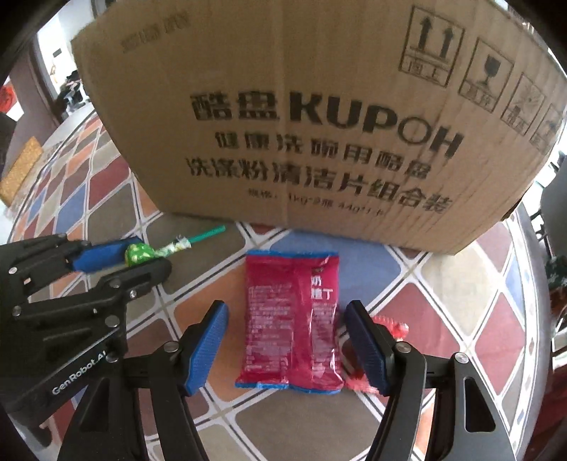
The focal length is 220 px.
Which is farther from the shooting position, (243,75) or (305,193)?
(305,193)

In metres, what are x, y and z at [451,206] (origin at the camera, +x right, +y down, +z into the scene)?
(0.083, -0.019, 0.086)

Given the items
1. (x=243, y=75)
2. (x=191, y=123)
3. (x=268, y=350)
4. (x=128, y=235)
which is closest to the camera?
(x=243, y=75)

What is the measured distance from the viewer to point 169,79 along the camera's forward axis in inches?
2.15

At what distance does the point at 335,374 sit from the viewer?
95 mm

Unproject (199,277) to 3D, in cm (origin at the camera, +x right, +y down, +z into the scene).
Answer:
(-5.7, 2.2, 13.4)

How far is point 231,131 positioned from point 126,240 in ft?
0.364

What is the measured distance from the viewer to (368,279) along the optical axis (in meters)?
0.130

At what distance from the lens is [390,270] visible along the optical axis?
0.435 ft

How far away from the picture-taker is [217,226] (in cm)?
15.0

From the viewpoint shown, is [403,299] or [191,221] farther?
[191,221]

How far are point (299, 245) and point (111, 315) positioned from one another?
0.116 m

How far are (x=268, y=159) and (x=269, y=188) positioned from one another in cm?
2.0

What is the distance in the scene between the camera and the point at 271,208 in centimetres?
12.3

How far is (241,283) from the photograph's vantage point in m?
0.132

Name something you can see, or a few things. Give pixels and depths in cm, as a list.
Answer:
- large cardboard box (319, 106): 6.1 cm
- red packet (292, 323): 10.5 cm

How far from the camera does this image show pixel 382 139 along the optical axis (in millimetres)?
67

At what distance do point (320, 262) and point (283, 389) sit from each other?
0.253ft
